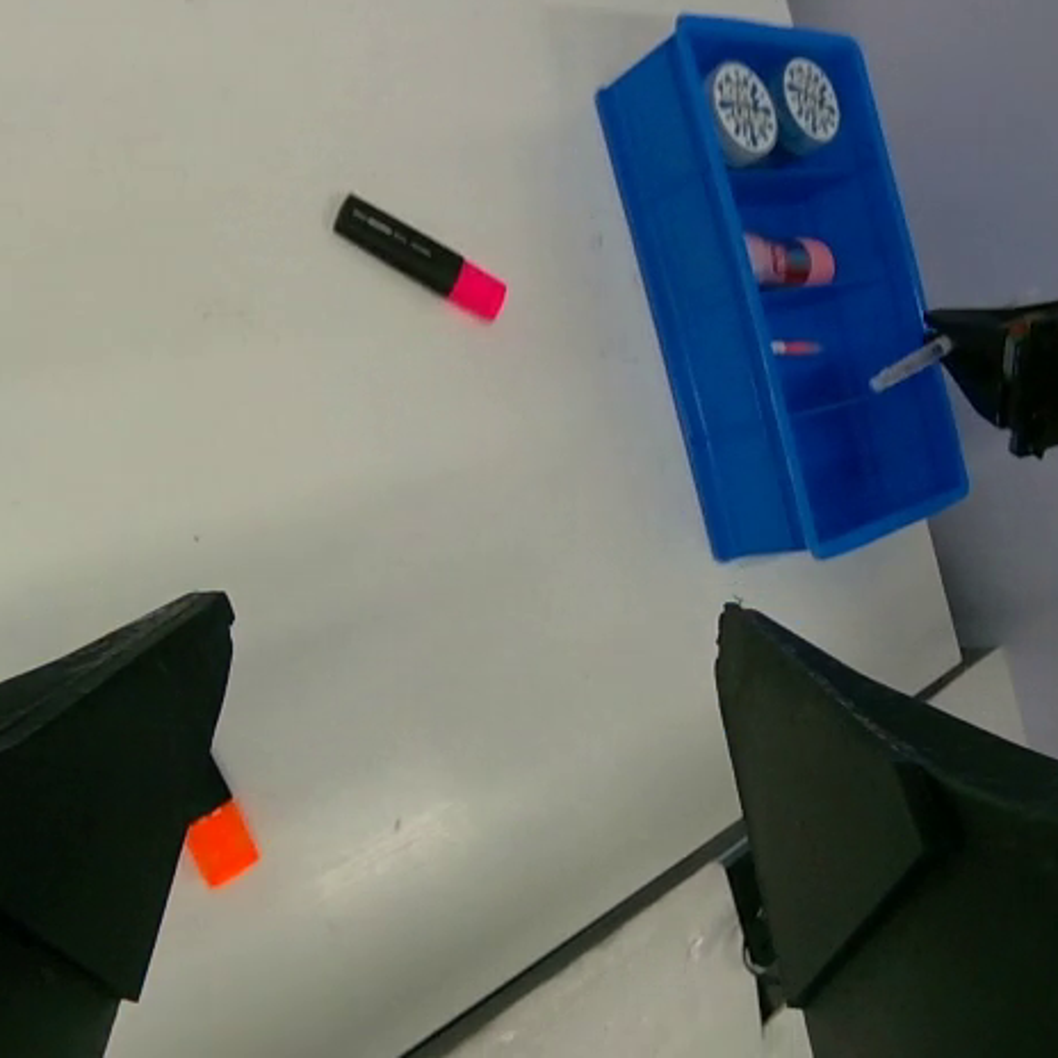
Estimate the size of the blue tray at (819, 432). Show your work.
Actual size ≈ 34.5 cm
Opposite edges: (713, 18), (851, 548)
Size in the image = sqrt((851 - 713)^2 + (548 - 18)^2) = 548 px
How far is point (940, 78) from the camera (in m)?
0.715
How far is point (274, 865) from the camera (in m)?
0.427
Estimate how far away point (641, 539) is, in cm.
58.6
